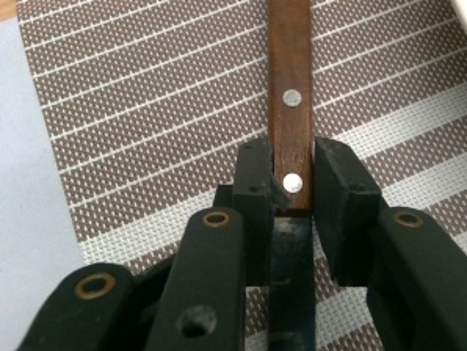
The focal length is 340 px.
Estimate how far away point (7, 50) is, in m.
0.129
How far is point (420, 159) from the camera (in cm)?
11.5
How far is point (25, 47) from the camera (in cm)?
12.9
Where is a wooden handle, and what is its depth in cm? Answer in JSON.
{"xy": [290, 24], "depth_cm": 10.7}
